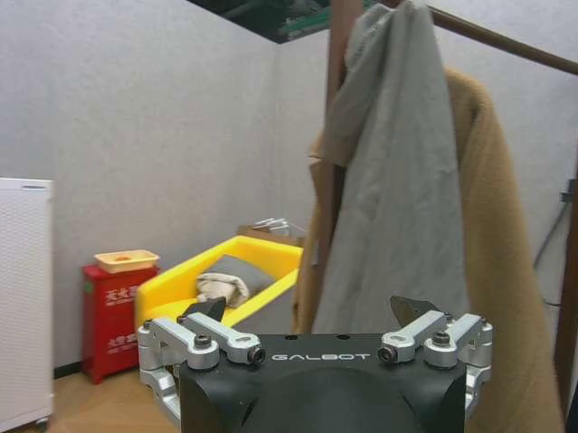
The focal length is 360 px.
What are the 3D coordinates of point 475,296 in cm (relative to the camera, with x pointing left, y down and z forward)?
(-19.6, 8.4, 37.1)

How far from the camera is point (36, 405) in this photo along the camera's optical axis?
1.501 m

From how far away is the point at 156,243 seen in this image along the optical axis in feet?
7.358

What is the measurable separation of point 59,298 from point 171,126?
1169 millimetres

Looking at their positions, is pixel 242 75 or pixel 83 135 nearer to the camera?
pixel 83 135

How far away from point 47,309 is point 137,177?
889mm

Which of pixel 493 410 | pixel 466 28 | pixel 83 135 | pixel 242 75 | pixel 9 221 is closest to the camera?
pixel 493 410

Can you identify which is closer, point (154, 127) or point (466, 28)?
point (466, 28)

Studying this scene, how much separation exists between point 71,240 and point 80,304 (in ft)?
1.180

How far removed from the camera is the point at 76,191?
1883 millimetres

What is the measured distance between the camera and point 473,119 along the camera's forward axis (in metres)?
0.394

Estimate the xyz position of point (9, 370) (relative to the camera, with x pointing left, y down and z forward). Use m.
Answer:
(1.123, 0.619, 1.421)

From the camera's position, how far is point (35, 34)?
1697mm

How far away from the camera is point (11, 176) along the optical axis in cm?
167.8

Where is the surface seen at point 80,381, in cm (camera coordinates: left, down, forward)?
(109.8, 87.5, 186.0)

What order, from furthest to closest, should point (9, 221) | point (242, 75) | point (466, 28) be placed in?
1. point (242, 75)
2. point (9, 221)
3. point (466, 28)

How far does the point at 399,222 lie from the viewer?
1.137ft

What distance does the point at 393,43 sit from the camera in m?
0.387

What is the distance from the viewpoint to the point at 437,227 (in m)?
0.323

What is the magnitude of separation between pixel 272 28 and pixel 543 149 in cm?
460.6

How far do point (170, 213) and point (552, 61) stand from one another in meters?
2.045

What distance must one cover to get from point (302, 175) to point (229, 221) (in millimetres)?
639

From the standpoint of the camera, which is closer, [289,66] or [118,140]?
[118,140]
